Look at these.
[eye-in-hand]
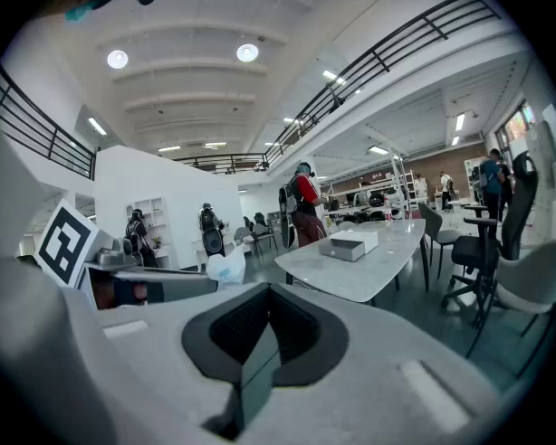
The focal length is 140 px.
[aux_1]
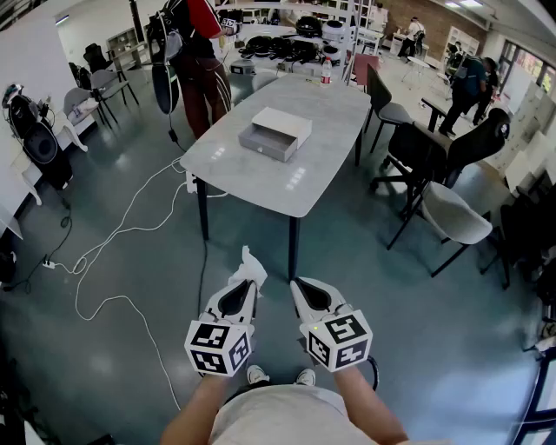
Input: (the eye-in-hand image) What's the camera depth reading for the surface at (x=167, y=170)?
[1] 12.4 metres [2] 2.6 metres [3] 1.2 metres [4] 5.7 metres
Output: 2
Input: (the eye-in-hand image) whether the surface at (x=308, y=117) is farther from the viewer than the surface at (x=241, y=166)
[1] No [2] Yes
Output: 1
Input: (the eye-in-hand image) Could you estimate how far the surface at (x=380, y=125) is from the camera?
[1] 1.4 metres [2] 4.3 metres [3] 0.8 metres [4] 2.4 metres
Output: 4
